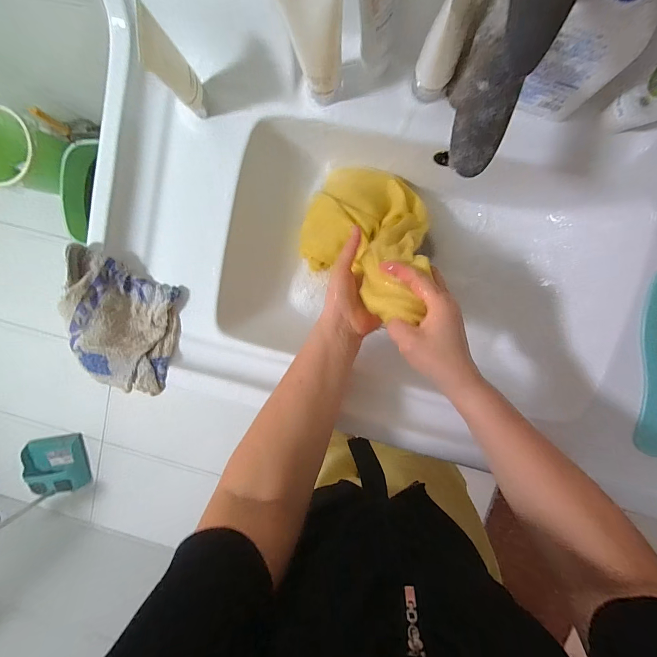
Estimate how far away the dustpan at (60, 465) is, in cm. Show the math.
Endpoints: (22, 472), (89, 459)
Physical size ~ 29.9 cm
Size in pixels = sqrt((89 - 22)**2 + (472 - 459)**2) = 68 px
Focal length ~ 330 px
Depth = focal length * physical size / size in pixels = 330 * 29.9 / 68 = 145.1 cm
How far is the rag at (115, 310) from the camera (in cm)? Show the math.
Endpoints: (59, 304), (178, 341)
Physical size ~ 15.8 cm
Size in pixels = sqrt((178 - 59)**2 + (341 - 304)**2) = 125 px
Depth = focal length * physical size / size in pixels = 330 * 15.8 / 125 = 41.7 cm
